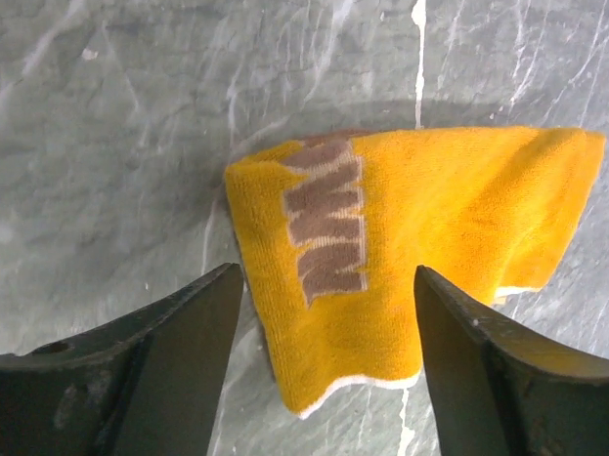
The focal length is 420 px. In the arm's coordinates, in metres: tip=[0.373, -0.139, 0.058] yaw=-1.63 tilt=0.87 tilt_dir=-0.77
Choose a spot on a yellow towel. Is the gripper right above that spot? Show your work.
Yellow towel: at (361, 206)
Going straight down, the gripper lands at: (273, 245)
Offset right in the image ≈ 0.036 m
Offset up in the image ≈ 0.014 m
Image right, in the arm's axes = (cos(yaw), sin(yaw)) = (cos(-1.63), sin(-1.63)) = (-0.059, -0.998)
Image up, in the arm's axes = (-sin(yaw), cos(yaw)) = (0.998, -0.059)
Move = offset right * image right + offset up * image up = 0.036 * (-0.059, -0.998) + 0.014 * (0.998, -0.059) = (0.012, -0.037) m
New position = tip + move = (0.373, -0.139) + (0.012, -0.037) = (0.385, -0.176) m
Distance to move = sqrt(0.012^2 + (-0.037)^2) = 0.039 m
Lined up (within 0.02 m)? 0.039 >= 0.02, so no
